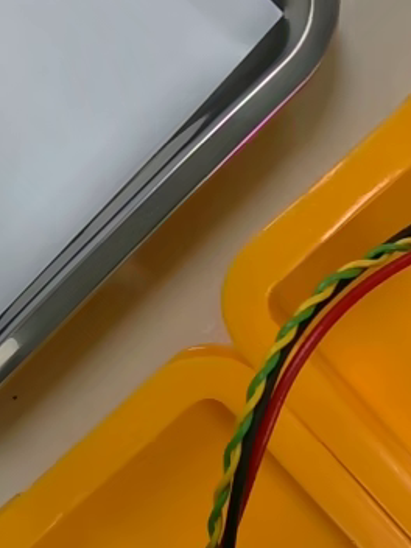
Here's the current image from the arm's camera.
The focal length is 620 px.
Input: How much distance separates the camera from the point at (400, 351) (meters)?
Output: Somewhere near 0.263 m.
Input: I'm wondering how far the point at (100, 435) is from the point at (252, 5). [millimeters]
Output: About 176 mm apart.
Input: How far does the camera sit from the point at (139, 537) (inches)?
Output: Looks like 10.6 in.
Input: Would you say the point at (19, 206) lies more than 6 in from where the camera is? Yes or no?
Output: yes
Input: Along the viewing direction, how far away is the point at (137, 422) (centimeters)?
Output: Depth: 20.1 cm.
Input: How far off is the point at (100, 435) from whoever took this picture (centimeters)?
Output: That's 20.1 cm.
